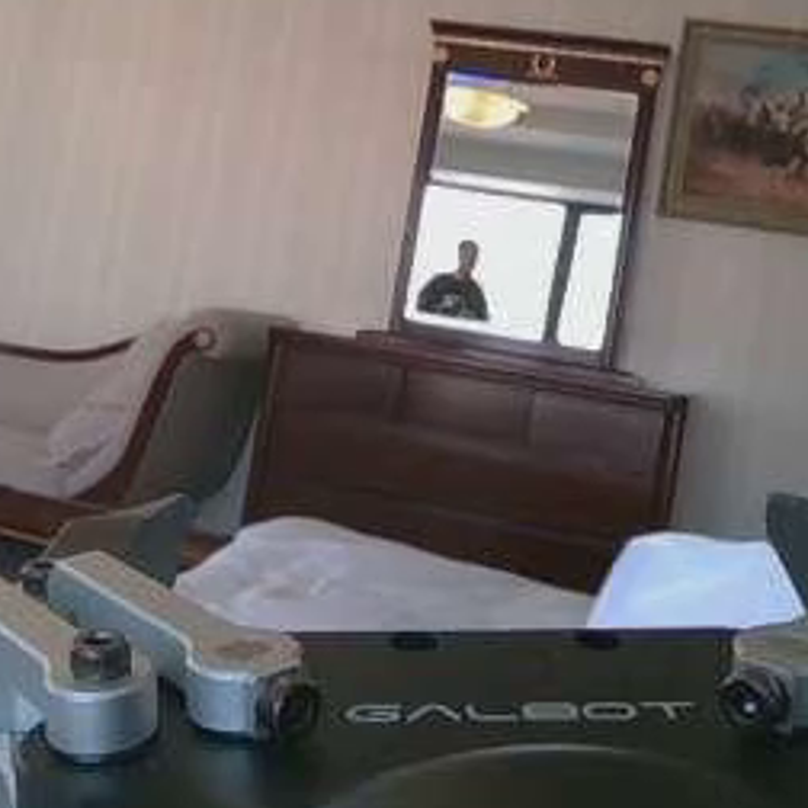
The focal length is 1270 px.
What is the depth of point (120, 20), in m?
4.29
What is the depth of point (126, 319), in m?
4.19
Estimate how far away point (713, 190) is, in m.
3.79
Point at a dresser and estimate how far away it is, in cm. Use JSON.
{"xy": [469, 450], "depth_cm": 340.7}
